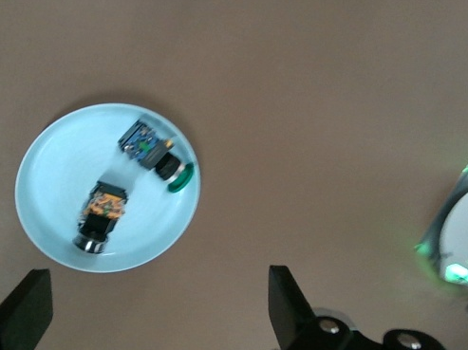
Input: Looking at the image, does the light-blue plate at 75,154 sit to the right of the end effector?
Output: no
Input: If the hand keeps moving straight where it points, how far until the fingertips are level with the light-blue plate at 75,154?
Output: 0.214 m
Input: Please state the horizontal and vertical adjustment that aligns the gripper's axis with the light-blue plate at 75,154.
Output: left 0.102 m, then up 0.024 m
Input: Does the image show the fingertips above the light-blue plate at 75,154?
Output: no
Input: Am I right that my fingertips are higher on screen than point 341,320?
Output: yes
